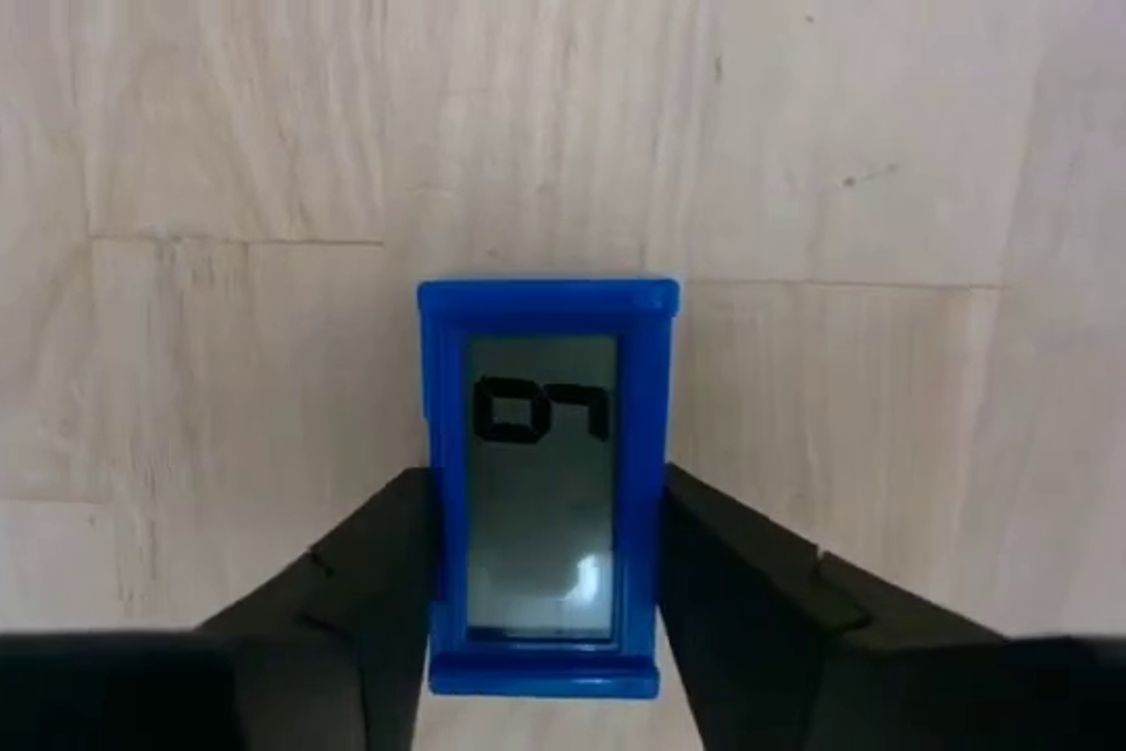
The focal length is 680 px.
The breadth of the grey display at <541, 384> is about 2.1 centimetres.
